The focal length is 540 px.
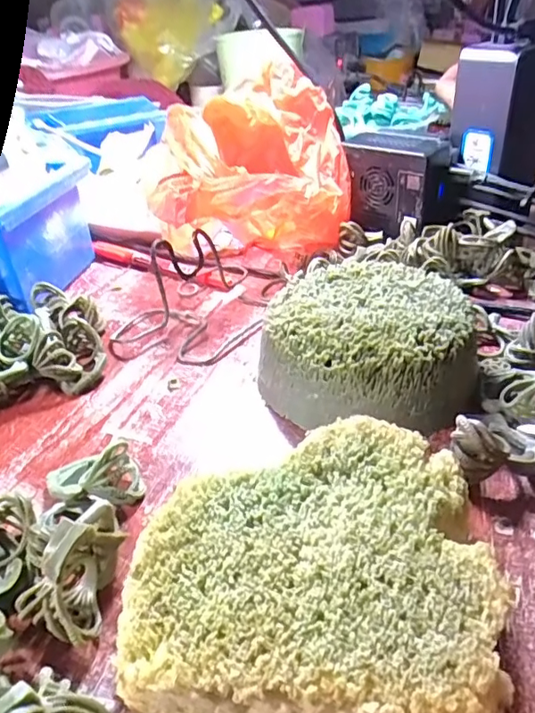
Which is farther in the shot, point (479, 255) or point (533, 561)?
point (479, 255)

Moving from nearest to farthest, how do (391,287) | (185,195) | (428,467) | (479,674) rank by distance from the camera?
(479,674)
(428,467)
(391,287)
(185,195)

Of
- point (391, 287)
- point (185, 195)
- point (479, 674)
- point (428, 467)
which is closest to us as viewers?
point (479, 674)

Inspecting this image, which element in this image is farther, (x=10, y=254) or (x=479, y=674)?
(x=10, y=254)

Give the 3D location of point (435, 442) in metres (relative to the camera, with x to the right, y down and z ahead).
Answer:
(0.077, 0.040, 0.248)

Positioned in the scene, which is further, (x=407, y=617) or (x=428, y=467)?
(x=428, y=467)

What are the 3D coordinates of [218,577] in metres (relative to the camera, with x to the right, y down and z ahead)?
(-0.014, 0.062, 0.152)

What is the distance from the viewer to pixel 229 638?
0.137m

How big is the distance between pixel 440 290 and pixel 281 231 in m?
0.182

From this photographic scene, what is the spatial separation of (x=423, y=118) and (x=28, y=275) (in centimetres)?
37.8

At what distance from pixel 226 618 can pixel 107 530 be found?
7.2cm

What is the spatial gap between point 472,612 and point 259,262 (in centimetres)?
32.8

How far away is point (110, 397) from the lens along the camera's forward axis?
293 mm

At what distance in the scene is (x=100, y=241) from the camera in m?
0.449

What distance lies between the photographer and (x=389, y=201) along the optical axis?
0.408m

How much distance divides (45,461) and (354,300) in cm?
16.7

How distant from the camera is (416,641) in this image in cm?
13.2

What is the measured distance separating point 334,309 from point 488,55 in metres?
0.237

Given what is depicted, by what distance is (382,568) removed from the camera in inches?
5.88

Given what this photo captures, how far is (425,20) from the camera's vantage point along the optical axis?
93.8 cm

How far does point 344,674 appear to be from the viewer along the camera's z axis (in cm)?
12.8

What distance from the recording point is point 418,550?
0.153 metres

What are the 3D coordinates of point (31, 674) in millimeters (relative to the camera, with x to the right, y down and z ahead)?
(-77, 103, 175)
